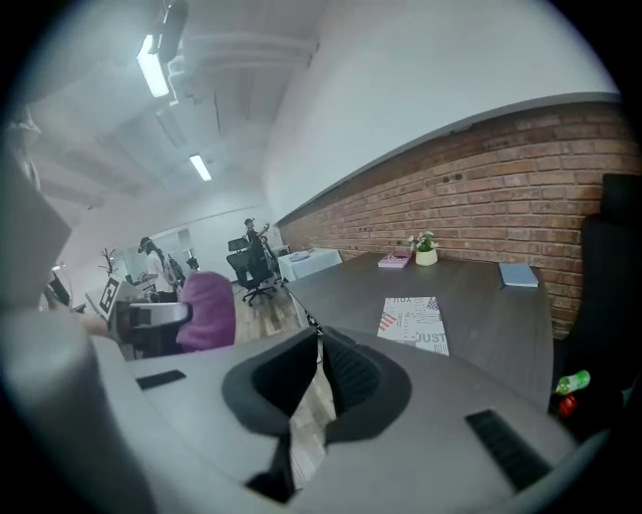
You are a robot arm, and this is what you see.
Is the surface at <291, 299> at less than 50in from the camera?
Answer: no
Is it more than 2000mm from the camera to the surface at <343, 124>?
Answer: no
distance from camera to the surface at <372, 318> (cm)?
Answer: Its depth is about 47.3cm.
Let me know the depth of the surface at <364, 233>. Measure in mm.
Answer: The camera is 1325mm from the surface at <364, 233>.
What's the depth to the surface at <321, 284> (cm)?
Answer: 86.8cm or so.
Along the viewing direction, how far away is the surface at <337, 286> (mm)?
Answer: I'd estimate 794mm.
